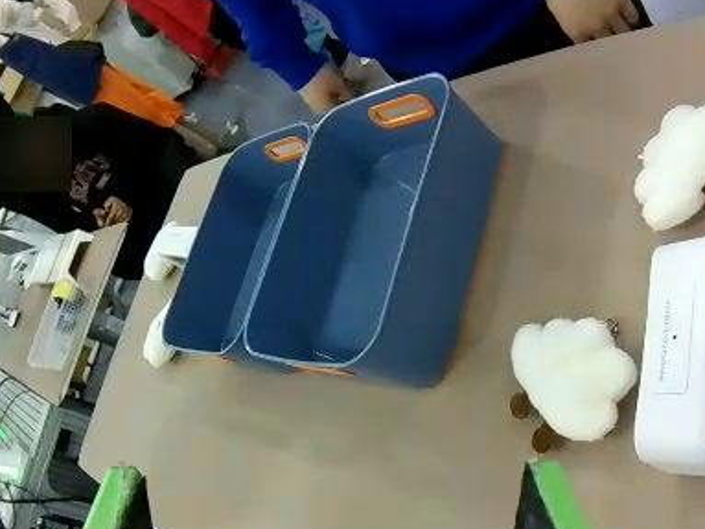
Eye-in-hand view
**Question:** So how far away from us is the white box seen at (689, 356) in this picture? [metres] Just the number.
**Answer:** 0.337

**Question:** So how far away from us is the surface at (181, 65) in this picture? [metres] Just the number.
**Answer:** 4.239

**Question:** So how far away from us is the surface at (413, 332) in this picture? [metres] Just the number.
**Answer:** 0.526

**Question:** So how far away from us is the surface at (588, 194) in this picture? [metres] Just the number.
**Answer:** 0.526

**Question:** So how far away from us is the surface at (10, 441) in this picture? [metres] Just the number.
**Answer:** 2.027

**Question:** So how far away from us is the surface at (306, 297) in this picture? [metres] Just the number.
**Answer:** 0.689

